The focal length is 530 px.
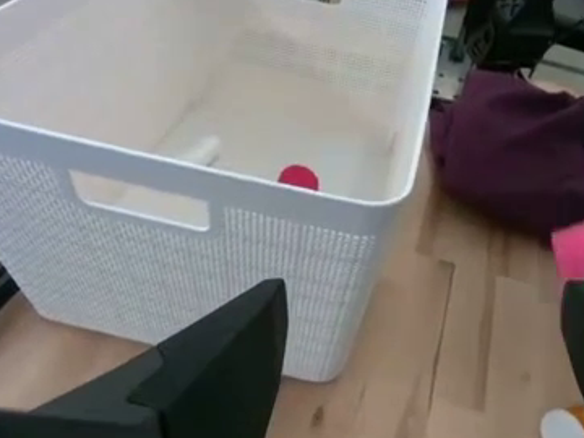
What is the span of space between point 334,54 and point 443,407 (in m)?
0.412

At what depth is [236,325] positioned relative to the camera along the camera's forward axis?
85mm

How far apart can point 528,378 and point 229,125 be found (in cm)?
45.4

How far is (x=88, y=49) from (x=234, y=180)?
256 millimetres

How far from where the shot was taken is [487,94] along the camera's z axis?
582 millimetres

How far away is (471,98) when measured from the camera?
596 mm

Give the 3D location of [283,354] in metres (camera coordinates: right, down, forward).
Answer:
(-0.001, 0.026, 0.104)

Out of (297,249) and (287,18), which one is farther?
(287,18)

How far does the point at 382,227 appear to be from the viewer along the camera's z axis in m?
0.288

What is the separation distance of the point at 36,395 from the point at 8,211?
0.487 feet

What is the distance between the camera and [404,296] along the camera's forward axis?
0.511 meters

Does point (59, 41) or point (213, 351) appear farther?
point (59, 41)

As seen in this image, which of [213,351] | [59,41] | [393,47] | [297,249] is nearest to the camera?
[213,351]

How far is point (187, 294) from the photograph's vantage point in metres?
0.364

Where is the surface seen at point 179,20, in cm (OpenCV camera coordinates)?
(-12.2, -22.1, 60.5)

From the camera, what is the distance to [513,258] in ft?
1.807

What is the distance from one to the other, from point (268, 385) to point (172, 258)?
10.16 inches

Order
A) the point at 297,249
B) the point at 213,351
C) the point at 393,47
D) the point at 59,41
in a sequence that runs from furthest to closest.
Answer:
the point at 393,47 > the point at 59,41 > the point at 297,249 > the point at 213,351

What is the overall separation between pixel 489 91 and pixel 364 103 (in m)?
0.153

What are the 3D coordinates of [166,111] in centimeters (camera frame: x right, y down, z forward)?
(-13.9, -12.3, 62.5)

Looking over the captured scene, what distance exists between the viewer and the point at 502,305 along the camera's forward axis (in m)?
0.504

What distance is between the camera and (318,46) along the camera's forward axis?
2.048 feet

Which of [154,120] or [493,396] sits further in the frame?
[154,120]
